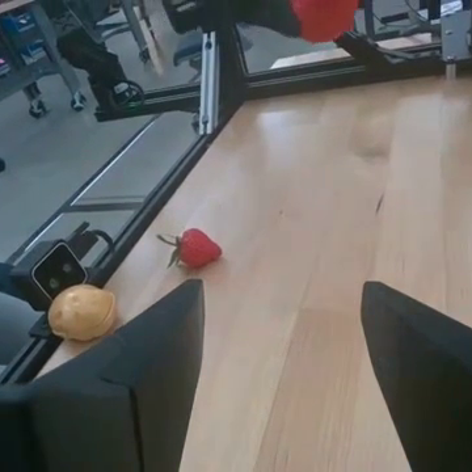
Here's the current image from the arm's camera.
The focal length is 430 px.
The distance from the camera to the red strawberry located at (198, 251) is 36 centimeters.
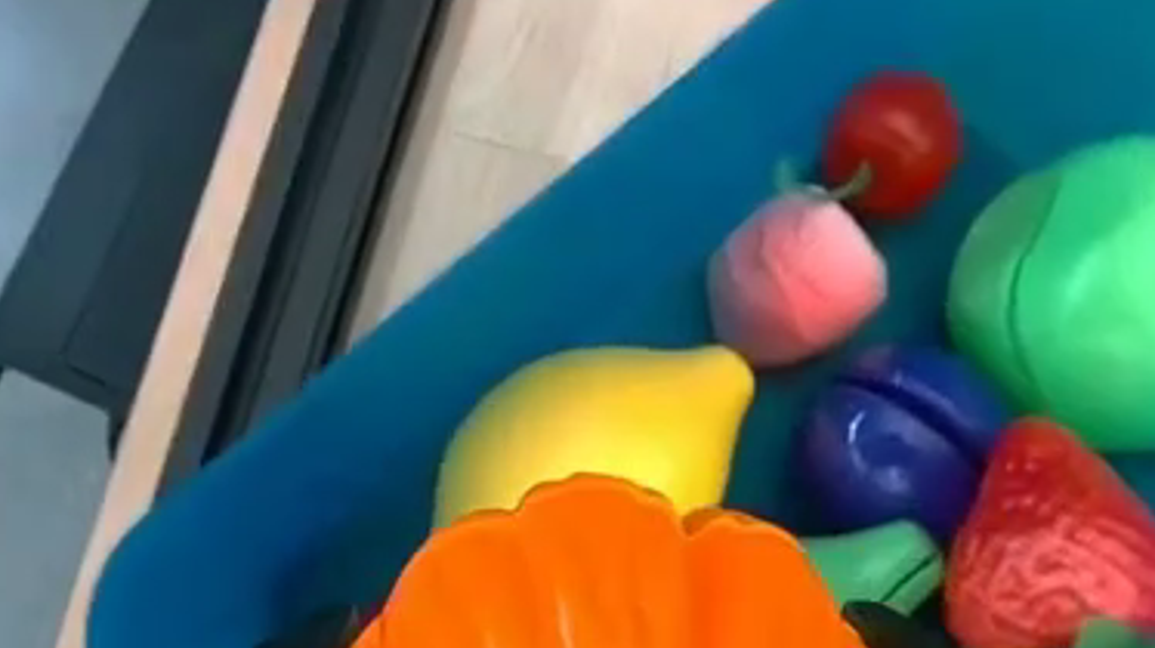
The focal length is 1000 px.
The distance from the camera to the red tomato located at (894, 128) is 17 centimeters.
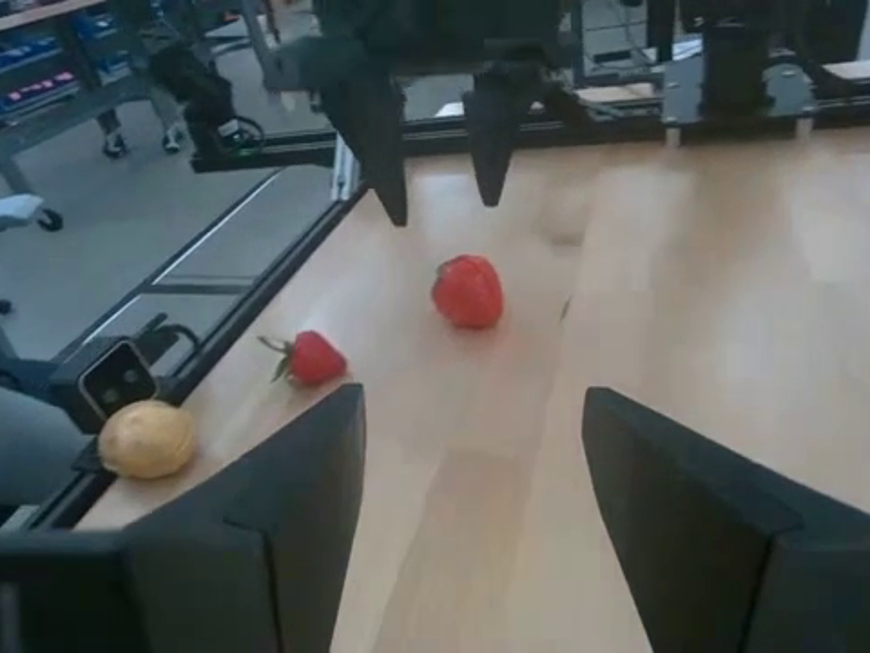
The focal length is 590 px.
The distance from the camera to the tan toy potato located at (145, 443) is 32 centimeters.
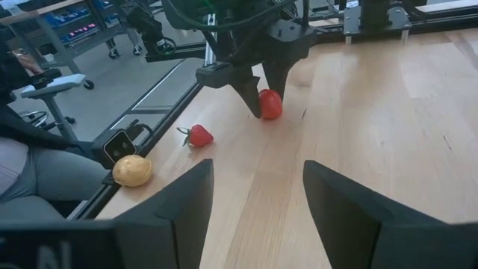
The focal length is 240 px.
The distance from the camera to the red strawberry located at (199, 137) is 36 centimeters.
